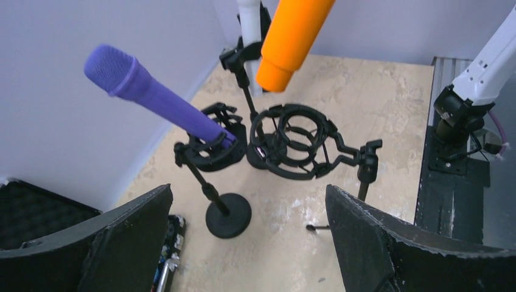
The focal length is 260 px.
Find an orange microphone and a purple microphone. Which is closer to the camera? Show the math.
Orange microphone: at (302, 14), depth ≈ 15.7 cm
Purple microphone: at (115, 71), depth ≈ 25.7 cm
Comparison: 15.7 < 25.7
Closer to the camera: orange microphone
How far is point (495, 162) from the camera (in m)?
0.557
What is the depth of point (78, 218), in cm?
60.2
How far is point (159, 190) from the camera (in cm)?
13.1
